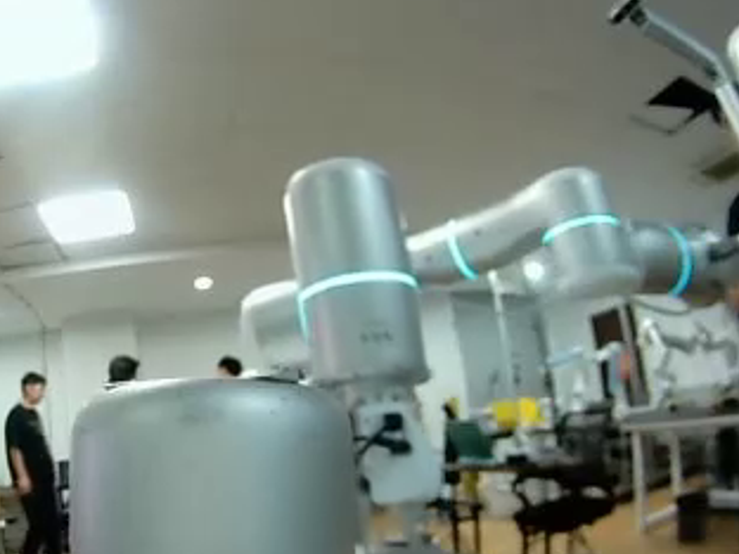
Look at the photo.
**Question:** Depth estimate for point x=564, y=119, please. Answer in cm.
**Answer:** Around 310.1 centimetres

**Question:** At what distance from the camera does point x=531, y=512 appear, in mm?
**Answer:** Around 2200 millimetres

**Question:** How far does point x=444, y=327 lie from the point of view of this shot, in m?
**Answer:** Around 5.340 metres

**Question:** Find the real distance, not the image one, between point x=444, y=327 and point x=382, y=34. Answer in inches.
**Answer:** Around 142.6 inches

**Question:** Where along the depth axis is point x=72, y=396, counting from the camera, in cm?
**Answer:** Around 408.6 centimetres

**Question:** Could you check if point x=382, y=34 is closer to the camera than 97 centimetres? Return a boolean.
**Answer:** False

